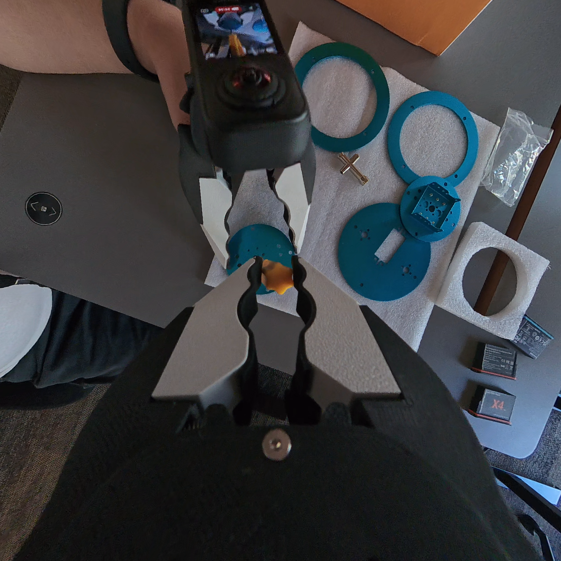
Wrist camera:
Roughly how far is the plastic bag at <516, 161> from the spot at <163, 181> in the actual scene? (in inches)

The distance is about 16.9in.

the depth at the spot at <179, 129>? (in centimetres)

Roughly 16.1cm.

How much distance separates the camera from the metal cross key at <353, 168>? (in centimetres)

Looks like 27.6cm.

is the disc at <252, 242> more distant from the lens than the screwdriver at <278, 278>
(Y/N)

Y

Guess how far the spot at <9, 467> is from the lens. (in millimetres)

That's 923mm.

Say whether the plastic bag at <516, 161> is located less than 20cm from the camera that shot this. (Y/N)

N

